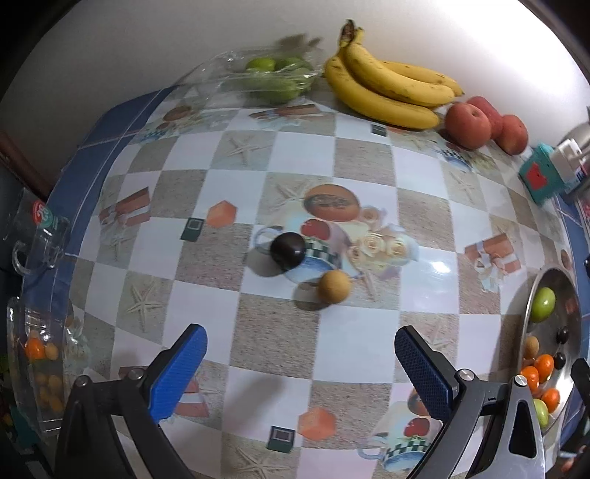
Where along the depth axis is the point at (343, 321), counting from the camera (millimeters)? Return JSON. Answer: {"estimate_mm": 172}
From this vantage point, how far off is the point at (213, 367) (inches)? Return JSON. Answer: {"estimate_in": 6.3}
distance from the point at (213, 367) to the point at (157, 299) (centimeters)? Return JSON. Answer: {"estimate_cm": 8.2}
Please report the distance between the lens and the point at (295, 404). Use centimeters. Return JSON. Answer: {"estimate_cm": 15.1}
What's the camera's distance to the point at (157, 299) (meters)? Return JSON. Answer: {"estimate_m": 0.179}
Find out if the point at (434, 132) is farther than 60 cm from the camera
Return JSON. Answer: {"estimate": false}
